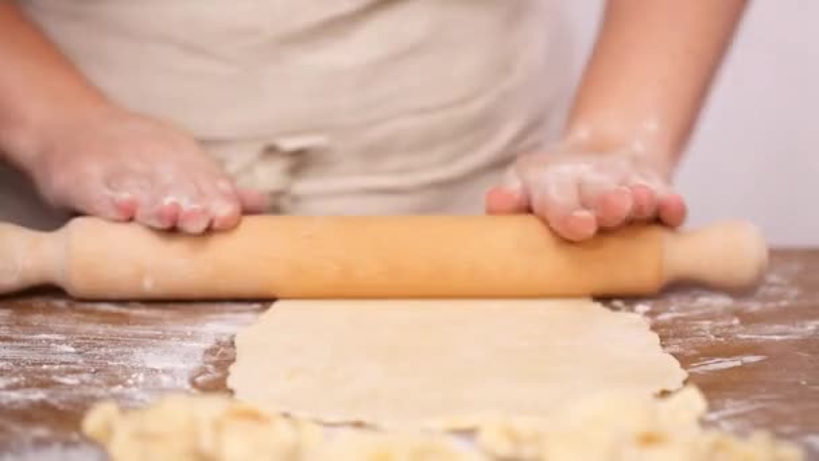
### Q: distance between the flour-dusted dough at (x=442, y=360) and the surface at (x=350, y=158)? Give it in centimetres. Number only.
24.9

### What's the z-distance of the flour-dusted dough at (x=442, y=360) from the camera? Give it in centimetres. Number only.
74.5

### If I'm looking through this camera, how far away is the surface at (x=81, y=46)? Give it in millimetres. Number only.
951

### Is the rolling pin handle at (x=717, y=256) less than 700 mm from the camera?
No

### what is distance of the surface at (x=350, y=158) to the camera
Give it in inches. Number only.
37.9

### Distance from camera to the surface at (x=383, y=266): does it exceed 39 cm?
Yes

